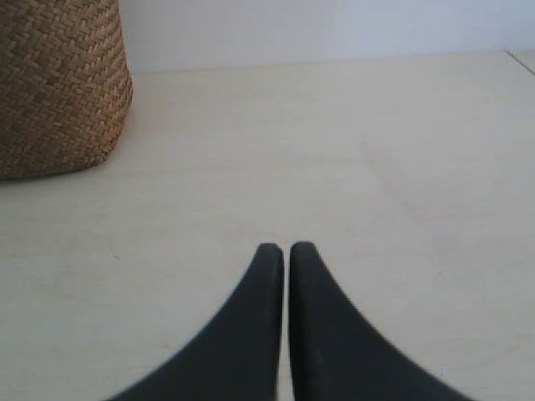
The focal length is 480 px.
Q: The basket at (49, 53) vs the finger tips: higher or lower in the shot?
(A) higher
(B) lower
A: A
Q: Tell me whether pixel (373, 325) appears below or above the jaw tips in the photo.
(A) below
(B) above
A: A
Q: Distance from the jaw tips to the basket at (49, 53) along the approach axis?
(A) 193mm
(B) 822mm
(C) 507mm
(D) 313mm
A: D
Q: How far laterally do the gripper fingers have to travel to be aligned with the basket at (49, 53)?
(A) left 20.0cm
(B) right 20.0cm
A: A
